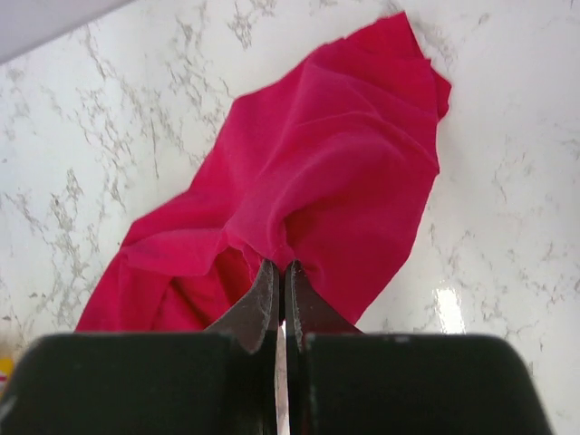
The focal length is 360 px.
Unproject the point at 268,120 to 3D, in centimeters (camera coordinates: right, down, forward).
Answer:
(-2.0, -10.0, 36.5)

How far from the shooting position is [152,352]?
33 mm

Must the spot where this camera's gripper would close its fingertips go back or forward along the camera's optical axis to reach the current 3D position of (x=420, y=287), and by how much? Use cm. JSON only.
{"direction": "forward", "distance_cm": 19.3}

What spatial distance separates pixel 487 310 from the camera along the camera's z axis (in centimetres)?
32.1

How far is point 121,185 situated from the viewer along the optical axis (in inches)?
18.90

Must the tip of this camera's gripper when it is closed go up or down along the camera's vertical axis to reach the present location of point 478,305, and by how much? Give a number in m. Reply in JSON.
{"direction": "down", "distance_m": 0.060}

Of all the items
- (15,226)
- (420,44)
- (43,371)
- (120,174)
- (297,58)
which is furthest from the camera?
(15,226)

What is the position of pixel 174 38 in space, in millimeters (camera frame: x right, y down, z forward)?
(-154, -243, 474)

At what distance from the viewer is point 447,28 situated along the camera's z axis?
35.6 cm

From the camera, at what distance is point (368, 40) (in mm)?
359

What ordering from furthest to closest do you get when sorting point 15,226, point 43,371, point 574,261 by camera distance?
point 15,226 → point 574,261 → point 43,371

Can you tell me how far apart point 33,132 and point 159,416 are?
667mm

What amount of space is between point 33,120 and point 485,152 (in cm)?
63.7

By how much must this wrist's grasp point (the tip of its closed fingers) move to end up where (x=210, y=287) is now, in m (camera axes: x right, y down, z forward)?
(-0.082, 0.054, 0.232)

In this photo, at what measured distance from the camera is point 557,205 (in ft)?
1.018

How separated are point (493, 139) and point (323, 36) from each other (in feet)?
0.704

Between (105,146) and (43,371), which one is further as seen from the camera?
(105,146)

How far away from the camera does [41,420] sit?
1.16 inches

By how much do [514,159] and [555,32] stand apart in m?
0.123

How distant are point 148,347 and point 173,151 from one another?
45.4 cm

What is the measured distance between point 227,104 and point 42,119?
0.330 m

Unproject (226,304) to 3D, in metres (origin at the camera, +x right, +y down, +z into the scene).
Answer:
(-0.065, 0.090, 0.372)

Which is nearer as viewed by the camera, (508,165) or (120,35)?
(508,165)

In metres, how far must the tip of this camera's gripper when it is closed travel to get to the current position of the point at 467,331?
0.257

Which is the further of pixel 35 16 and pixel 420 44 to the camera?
pixel 35 16

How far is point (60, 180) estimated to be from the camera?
1.710ft

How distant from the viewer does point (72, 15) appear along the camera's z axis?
0.521 meters
